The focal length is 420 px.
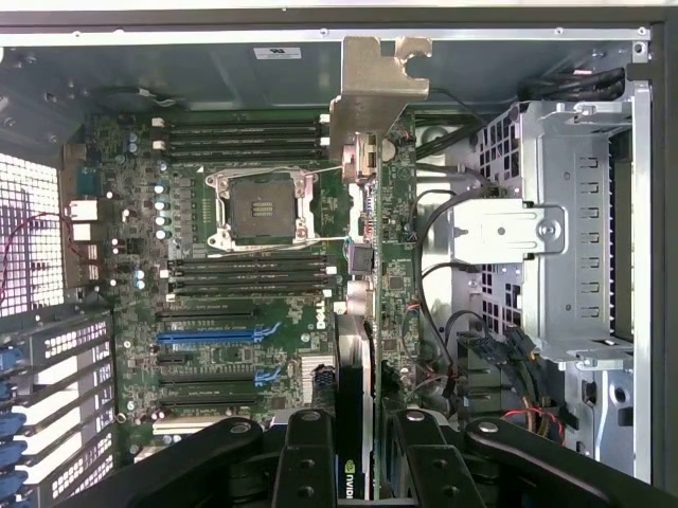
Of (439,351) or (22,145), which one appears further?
(439,351)

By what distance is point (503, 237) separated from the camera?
0.311 m

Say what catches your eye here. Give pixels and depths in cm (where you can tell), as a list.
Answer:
- gpu [373,243]
- motherboard [244,265]: 38.4 cm
- metal drive cage [572,233]: 31.4 cm

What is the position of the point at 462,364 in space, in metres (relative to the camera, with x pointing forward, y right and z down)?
(0.338, 0.101, 0.086)

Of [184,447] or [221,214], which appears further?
[221,214]

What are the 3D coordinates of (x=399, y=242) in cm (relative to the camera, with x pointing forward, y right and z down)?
(38.9, 5.7, -1.5)

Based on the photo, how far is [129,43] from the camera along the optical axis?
0.765ft

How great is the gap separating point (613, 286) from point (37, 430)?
0.430 meters

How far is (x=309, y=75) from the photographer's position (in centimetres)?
30.9

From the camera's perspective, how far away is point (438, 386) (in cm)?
39.0

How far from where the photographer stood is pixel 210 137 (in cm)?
37.9

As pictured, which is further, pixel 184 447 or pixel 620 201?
pixel 620 201

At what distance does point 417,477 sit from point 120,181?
38.7 cm

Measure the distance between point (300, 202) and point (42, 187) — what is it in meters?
0.205

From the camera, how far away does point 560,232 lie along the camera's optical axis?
1.024 feet

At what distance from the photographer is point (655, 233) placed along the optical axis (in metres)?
0.247

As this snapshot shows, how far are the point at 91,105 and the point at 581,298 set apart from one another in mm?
418

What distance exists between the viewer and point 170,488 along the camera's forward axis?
7.8 centimetres
